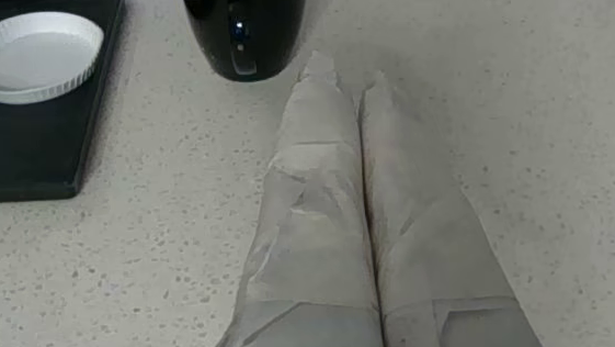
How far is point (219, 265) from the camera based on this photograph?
0.378 m

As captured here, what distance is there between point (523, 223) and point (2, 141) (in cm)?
32.5

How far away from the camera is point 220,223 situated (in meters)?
0.401

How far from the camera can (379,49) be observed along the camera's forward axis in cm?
52.8

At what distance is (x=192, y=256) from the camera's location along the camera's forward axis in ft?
1.259

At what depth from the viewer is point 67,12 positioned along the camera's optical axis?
0.535 metres

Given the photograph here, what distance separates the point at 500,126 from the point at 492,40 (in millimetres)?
103

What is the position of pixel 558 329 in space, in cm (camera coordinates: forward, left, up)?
(35.0, -12.3, -7.6)

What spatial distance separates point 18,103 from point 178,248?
0.586 ft

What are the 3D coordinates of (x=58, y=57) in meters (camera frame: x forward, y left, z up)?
(0.514, 0.183, 0.085)

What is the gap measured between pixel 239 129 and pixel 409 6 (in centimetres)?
20.1

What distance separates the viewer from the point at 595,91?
19.21 inches

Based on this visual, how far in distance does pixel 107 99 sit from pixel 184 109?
56 millimetres

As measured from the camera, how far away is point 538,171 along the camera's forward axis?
43.1 centimetres

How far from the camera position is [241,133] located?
1.502 feet

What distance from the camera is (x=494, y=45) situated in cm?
52.9

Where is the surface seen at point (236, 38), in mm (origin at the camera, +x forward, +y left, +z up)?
(455, 46, 87)
